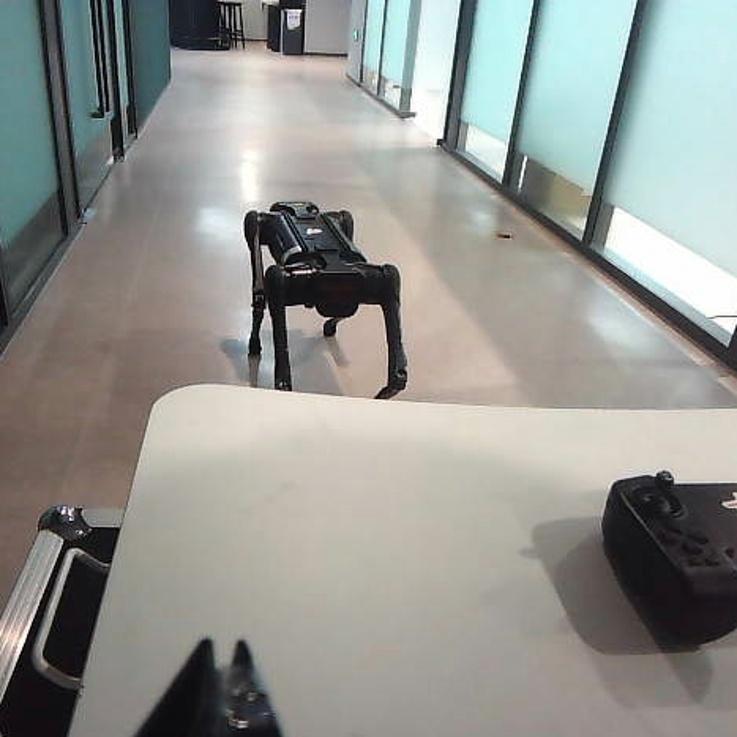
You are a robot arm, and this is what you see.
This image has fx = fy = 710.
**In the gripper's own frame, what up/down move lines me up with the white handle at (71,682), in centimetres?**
Down by 24.0 centimetres.

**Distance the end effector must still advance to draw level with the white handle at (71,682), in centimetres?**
18.6 centimetres.

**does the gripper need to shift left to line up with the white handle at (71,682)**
Yes.

